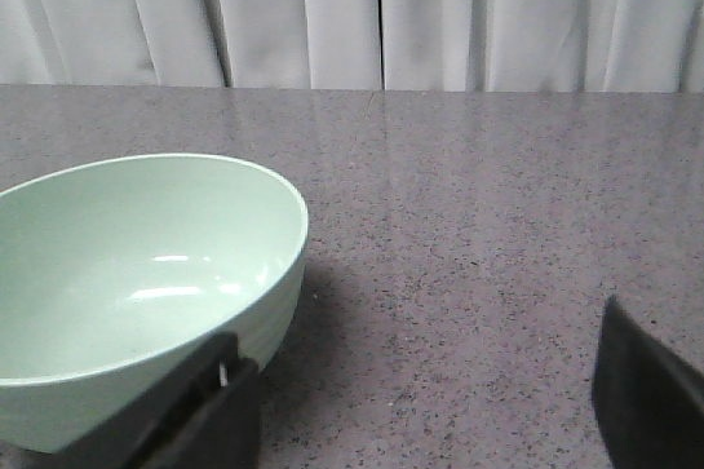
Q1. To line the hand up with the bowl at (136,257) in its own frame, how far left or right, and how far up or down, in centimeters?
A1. 18.3 centimeters to the left and 11.2 centimeters down

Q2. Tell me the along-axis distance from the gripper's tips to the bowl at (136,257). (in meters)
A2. Roughly 0.278 meters

